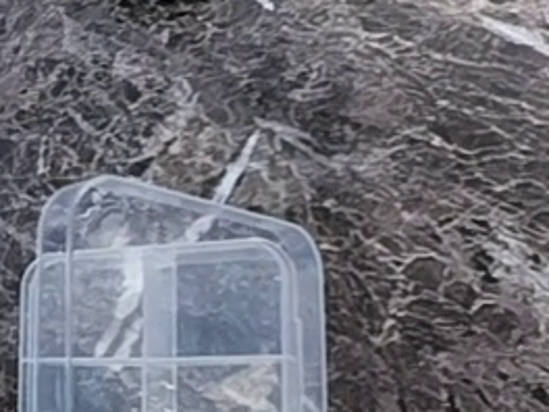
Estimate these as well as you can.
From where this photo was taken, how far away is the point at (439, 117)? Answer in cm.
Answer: 17.1 cm
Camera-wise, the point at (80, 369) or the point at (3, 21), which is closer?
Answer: The point at (80, 369)
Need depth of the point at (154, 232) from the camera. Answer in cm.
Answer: 17.7 cm
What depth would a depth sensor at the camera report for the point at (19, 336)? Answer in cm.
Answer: 17.9 cm
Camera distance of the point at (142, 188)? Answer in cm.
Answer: 18.1 cm
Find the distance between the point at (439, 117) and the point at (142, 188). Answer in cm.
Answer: 7.7 cm
